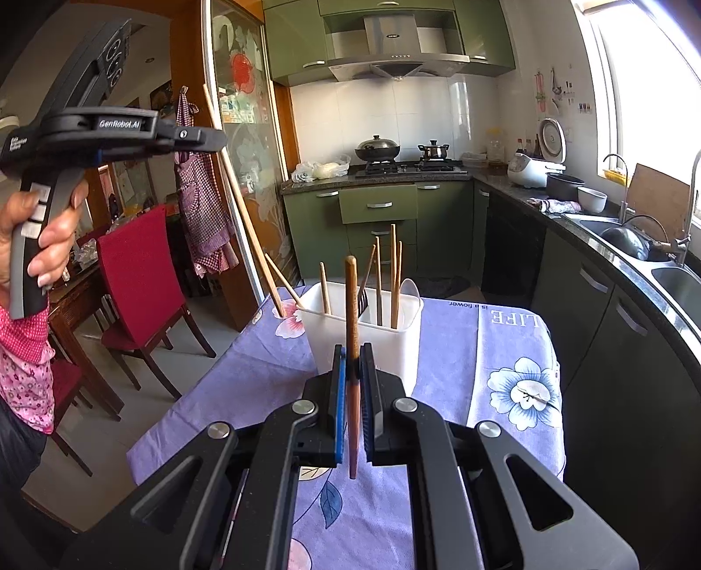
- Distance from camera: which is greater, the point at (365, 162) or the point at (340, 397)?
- The point at (365, 162)
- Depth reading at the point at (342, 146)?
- 198 cm
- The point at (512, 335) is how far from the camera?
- 42 cm
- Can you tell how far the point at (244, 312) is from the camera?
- 158 cm
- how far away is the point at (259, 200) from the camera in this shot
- 145 cm
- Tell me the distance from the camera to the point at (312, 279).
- 207 cm
